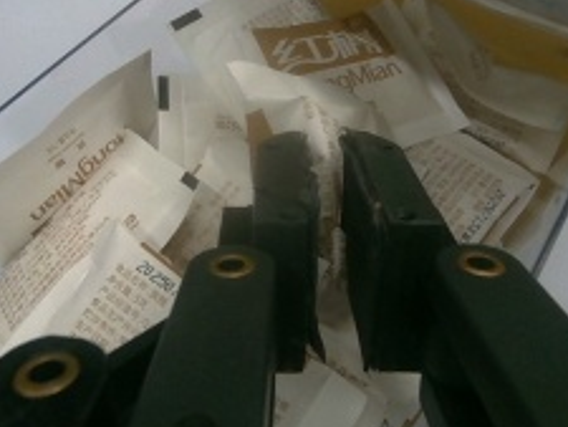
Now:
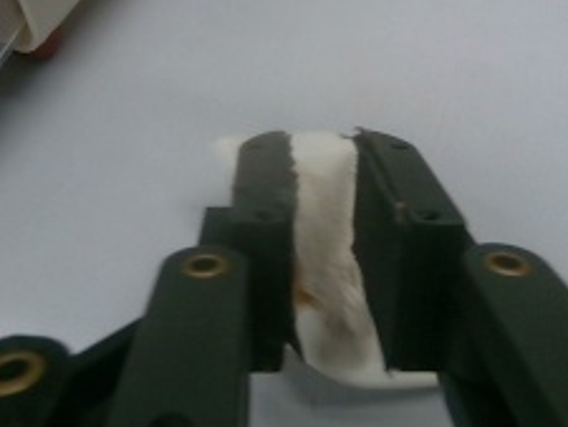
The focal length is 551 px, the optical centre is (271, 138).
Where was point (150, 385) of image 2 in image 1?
on the gripper
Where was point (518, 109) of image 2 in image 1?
out of view
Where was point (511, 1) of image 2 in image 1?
out of view
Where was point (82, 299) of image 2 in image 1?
out of view
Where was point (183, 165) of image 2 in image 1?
out of view
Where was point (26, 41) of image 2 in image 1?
hidden
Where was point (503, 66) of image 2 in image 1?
out of view
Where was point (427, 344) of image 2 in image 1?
on the gripper
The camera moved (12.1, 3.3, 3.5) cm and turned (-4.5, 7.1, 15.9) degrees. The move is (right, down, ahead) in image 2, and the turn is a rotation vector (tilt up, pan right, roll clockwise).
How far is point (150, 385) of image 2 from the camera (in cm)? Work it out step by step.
Match in image 1: it moves with the camera, so can't triangulate
Depth ~ 5.0 cm
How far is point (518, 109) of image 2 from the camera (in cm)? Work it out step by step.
Match in image 1: out of view, so can't triangulate
Depth ~ 16.8 cm
